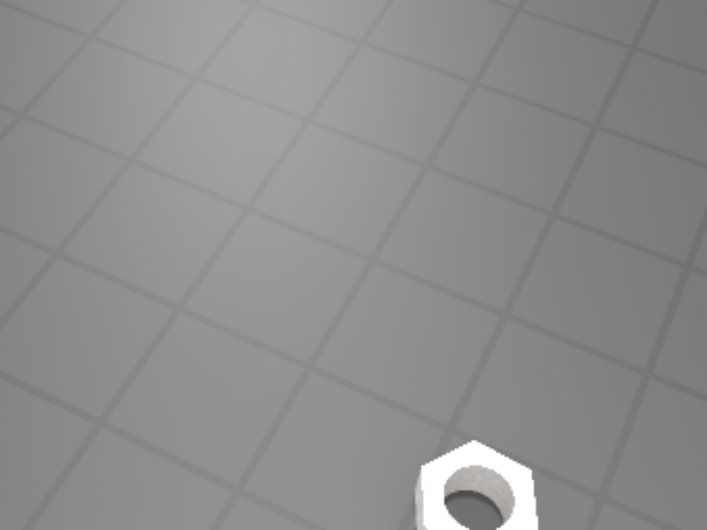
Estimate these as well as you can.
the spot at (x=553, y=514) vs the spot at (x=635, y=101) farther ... spot at (x=635, y=101)
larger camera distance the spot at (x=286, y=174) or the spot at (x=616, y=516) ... spot at (x=286, y=174)
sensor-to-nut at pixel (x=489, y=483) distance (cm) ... 20
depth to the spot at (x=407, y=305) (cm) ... 23
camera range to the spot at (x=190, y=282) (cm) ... 23
